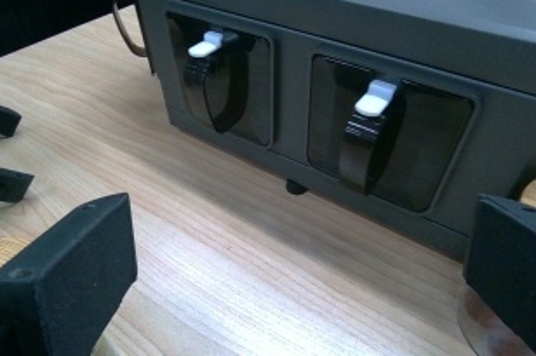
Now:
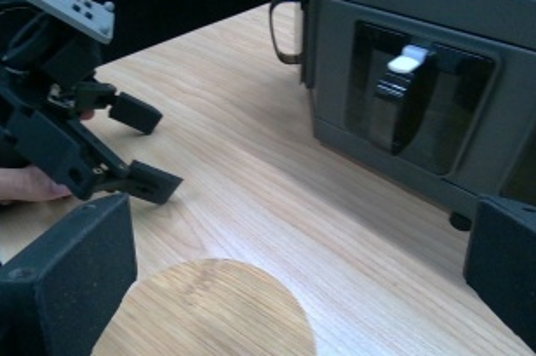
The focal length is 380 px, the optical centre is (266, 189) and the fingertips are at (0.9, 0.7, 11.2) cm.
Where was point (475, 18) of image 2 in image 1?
[248, 4]
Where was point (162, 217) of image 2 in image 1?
[16, 215]
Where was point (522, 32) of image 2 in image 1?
[282, 14]
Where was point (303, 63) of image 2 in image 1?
[148, 54]
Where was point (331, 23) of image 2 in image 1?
[150, 15]
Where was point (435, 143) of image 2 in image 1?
[254, 117]
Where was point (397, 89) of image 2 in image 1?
[202, 71]
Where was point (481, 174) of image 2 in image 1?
[292, 142]
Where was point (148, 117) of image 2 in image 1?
[5, 119]
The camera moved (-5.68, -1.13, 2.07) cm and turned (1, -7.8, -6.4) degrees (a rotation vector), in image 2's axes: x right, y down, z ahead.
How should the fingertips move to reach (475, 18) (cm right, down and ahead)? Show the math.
Same point in image 1: (248, 4)
Lens distortion: small
Without the rotation = (248, 4) rotated by (-1, 7.8, 6.4) degrees = (320, 13)
Shift in x = 320 - 475 = -155 px
Pixels from centre = 320 - 266 = 54 px
Depth = (focal length * move right - pixels from centre * move ahead) / shift = (380 * (-5.68) - 54 * 2.07) / (-155) = (-2158.4 - 111.78) / (-155) = -2270.18 / (-155) = 14.6 cm
Right of the camera = (x - centre x) * depth / focal length = (475 - 266) * 14.6 / 380 = 8.0 cm
Down from the camera = (y - centre y) * depth / focal length = (18 - 189) * 14.6 / 380 = -6.6 cm
From the fingertips = (right, down, depth) - fingertips = (8.0, -6.6, 14.6) - (0.9, 0.7, 11.2) = (7.1, -7.3, 3.4) cm
Is that point where the fingertips would close? no
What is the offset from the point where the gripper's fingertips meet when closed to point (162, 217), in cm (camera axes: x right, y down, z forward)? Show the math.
Same point in image 1: (16, 215)
Lens distortion: small
Without the rotation = (16, 215) rotated by (-1, 7.8, 6.4) degrees = (83, 196)
Shift in x = 83 - 162 = -79 px
Pixels from centre = 83 - 266 = -183 px
Depth = (focal length * move right - pixels from centre * move ahead) / shift = (380 * (-5.68) - (-183) * 2.07) / (-79) = (-2158.4 - (-378.81)) / (-79) = -1779.59 / (-79) = 22.5 cm
Right of the camera = (x - centre x) * depth / focal length = (162 - 266) * 22.5 / 380 = -6.2 cm
Down from the camera = (y - centre y) * depth / focal length = (217 - 189) * 22.5 / 380 = 1.7 cm
From the fingertips = (right, down, depth) - fingertips = (-6.2, 1.7, 22.5) - (0.9, 0.7, 11.2) = (-7.1, 1.0, 11.3) cm
Is that point where the fingertips would close? no
